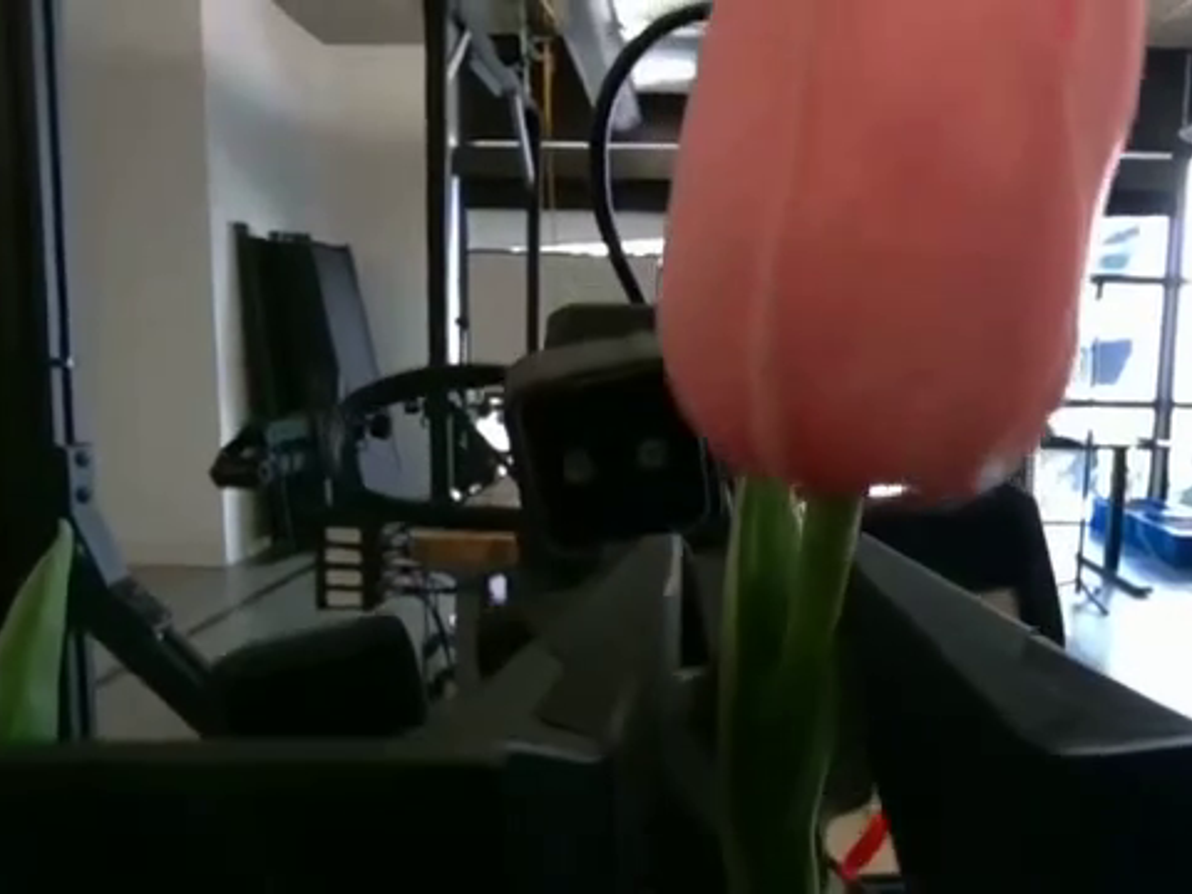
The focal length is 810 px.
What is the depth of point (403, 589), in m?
1.57
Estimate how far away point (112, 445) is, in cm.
379.9
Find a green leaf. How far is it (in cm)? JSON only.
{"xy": [26, 649], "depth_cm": 22.8}
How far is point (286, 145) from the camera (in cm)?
428.4
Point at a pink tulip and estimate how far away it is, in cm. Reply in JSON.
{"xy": [905, 137], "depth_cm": 6.4}
